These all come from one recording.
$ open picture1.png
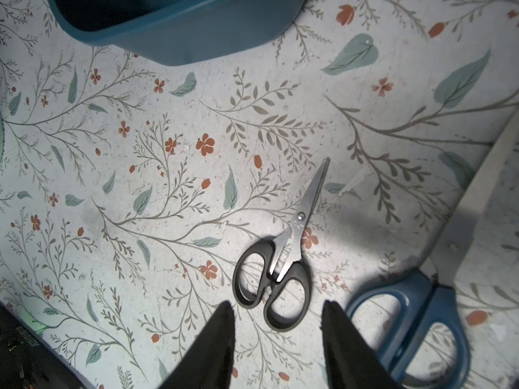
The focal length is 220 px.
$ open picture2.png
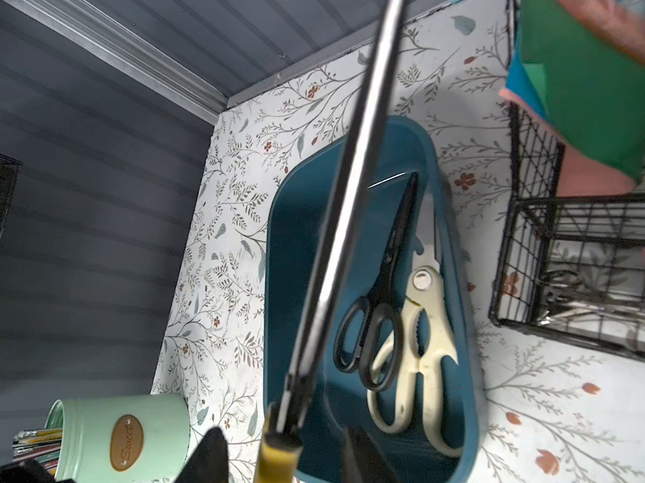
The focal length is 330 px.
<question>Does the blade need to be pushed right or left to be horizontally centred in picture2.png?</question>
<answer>Left.</answer>
